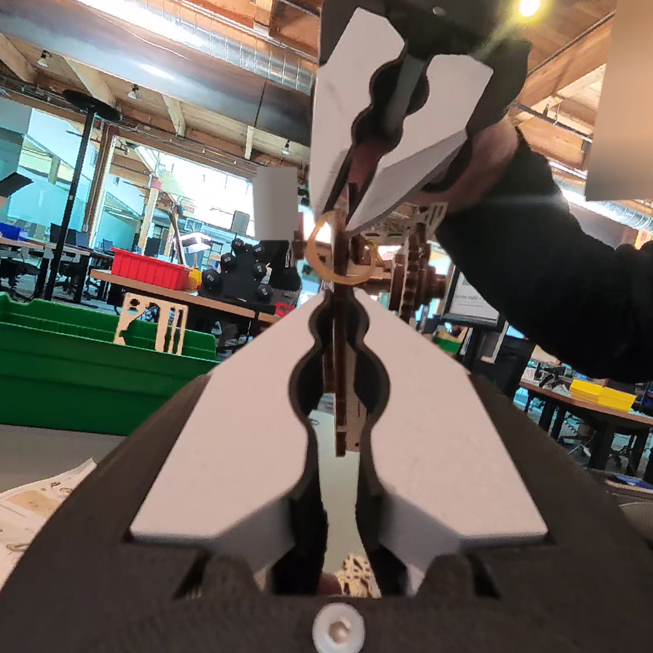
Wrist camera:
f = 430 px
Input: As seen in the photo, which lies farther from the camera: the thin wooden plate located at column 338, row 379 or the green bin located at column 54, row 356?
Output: the green bin
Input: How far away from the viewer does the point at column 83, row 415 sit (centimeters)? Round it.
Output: 45 cm
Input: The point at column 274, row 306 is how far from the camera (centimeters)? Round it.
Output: 194 cm
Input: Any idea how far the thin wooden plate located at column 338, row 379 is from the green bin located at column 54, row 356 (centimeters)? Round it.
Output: 39 cm
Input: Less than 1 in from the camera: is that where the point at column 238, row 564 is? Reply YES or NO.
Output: NO
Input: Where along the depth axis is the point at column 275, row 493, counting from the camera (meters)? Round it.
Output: 0.07 m
